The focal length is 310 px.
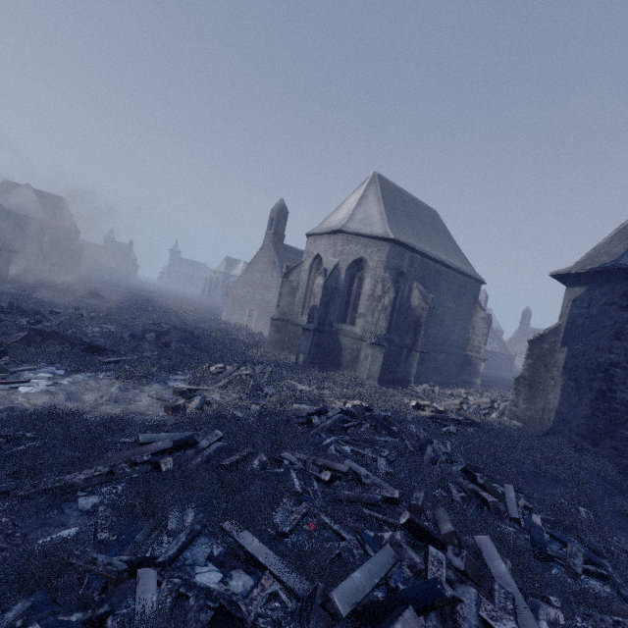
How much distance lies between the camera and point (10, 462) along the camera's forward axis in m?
4.31

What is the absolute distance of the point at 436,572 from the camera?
373cm

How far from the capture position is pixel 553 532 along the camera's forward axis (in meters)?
5.90

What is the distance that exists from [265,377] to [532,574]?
9.33 metres

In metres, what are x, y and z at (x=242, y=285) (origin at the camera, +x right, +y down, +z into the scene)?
(-7.47, -3.04, 32.97)

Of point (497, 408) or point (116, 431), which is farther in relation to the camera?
point (497, 408)

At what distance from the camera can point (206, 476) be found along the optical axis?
522cm

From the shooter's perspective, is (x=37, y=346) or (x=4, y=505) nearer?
(x=4, y=505)

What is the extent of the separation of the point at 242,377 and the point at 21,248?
2930cm

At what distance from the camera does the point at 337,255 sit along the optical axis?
54.0 ft

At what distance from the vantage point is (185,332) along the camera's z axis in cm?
1728

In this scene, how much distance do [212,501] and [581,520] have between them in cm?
732

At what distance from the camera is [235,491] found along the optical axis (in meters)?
4.92

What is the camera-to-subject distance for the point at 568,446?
37.5 feet

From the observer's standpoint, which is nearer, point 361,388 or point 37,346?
point 37,346

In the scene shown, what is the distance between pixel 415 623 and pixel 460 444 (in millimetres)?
7092

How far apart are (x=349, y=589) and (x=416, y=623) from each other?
69 cm

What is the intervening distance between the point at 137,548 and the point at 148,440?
2.17 m

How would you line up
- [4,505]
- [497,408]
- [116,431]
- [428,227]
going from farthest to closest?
[428,227]
[497,408]
[116,431]
[4,505]

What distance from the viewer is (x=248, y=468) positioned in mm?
5656

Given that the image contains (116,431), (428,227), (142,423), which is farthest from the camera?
(428,227)

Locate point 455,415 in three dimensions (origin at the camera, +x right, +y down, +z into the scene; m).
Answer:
(5.33, 3.82, 11.80)

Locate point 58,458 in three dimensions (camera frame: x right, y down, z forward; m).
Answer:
(-3.85, 2.18, 4.73)
